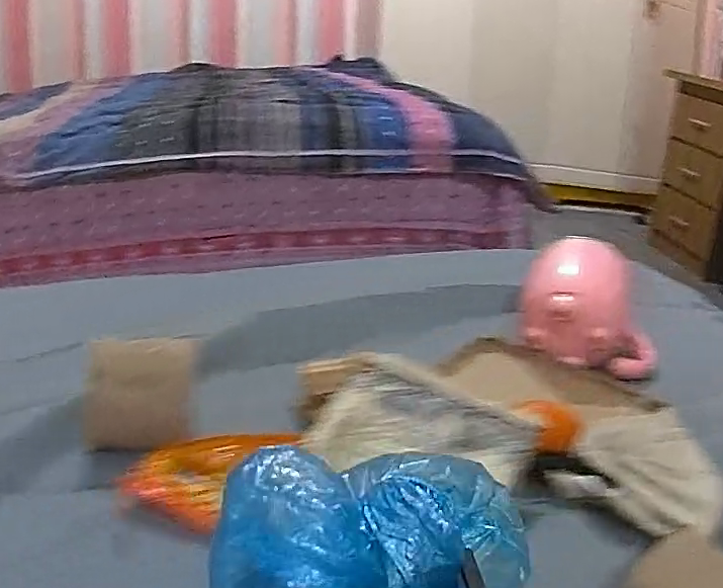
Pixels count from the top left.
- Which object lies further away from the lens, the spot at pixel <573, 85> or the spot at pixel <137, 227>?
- The spot at pixel <573, 85>.
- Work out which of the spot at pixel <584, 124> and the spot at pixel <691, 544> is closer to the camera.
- The spot at pixel <691, 544> is nearer.
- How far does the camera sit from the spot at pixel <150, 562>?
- Approximately 23.4 cm.
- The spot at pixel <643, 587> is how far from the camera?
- About 20.8 cm from the camera.
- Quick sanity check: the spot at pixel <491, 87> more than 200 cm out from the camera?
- Yes.
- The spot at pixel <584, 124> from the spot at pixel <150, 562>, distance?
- That's roughly 286.9 cm.
